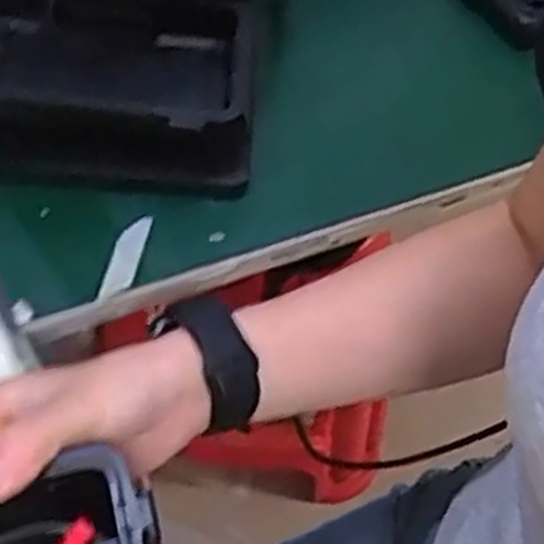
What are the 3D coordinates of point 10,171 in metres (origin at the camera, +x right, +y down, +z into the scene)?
(-0.152, -0.059, 0.533)

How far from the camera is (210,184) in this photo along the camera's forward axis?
1.763 feet

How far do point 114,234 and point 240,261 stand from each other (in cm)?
7.6

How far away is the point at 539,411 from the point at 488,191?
284 millimetres

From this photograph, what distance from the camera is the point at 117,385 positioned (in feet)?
1.28

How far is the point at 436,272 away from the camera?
0.46m

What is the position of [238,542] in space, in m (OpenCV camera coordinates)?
(-0.041, 0.324, 1.115)

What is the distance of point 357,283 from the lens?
45.6cm

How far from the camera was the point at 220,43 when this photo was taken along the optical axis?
0.58 metres

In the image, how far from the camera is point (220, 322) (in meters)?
0.43

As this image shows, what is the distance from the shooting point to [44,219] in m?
0.54

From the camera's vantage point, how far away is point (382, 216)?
550 millimetres

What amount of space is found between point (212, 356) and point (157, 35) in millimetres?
235

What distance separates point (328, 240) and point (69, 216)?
0.496 ft

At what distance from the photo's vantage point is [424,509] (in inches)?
23.33

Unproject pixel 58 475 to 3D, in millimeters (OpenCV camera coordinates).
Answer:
(-82, 78, 352)
